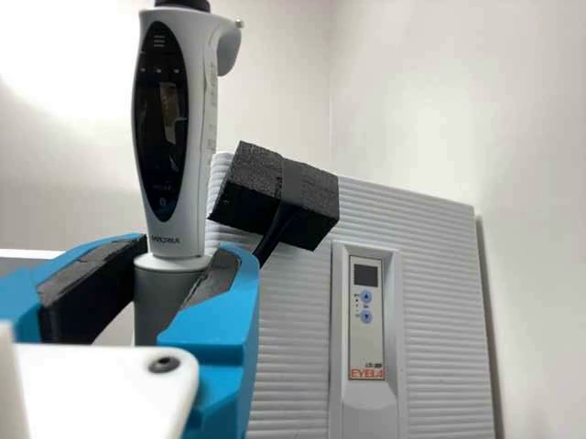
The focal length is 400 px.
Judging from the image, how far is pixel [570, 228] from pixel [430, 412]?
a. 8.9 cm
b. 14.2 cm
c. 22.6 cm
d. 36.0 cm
c

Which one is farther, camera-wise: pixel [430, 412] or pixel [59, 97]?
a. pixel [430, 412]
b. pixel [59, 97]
b

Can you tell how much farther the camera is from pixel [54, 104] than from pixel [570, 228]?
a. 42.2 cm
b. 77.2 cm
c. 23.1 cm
b

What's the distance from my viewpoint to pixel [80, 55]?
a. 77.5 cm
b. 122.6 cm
b

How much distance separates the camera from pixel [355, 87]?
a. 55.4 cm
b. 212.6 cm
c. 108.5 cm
c

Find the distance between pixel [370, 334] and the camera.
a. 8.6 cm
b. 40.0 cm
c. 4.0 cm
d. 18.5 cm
b

